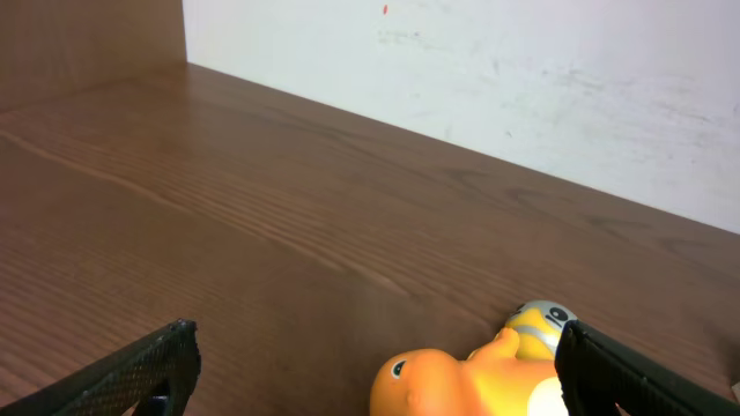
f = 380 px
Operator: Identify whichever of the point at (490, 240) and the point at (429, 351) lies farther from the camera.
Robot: the point at (490, 240)
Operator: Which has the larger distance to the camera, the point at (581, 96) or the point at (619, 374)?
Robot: the point at (581, 96)
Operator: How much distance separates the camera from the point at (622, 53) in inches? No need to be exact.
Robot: around 19 inches
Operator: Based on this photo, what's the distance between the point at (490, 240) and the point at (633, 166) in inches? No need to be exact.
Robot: around 12 inches
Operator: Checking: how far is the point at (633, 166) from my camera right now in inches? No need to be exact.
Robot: around 22 inches
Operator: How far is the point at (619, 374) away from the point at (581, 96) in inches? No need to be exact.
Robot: around 22 inches
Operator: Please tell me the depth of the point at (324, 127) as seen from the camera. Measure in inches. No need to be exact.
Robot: around 23 inches
